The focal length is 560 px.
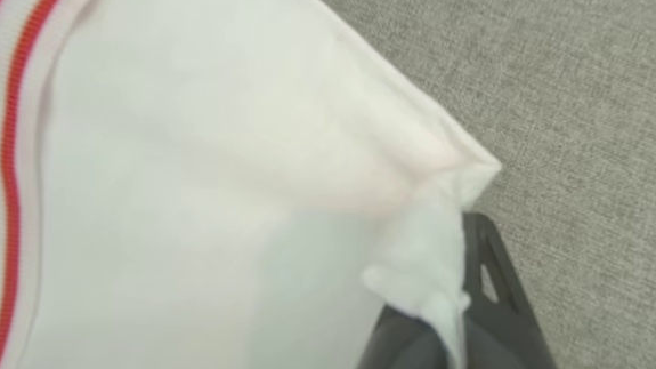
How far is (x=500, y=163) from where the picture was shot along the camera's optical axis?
0.137 m

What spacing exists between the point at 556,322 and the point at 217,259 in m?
0.082

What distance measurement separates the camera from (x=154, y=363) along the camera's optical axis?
0.135m

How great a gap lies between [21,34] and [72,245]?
0.169 feet

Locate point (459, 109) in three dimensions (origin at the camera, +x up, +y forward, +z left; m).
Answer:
(0.019, 0.141, -0.034)

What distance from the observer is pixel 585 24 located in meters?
0.143

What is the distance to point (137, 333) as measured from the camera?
0.136m

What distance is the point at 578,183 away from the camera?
0.442ft

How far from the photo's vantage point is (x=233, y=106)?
0.456 ft

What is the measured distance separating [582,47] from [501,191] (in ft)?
0.154

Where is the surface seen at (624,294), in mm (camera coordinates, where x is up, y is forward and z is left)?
(-27, 128, -73)

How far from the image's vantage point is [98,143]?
0.142 m

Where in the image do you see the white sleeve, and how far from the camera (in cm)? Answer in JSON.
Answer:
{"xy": [197, 224], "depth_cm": 13.8}

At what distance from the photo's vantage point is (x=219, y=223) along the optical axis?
5.43 inches
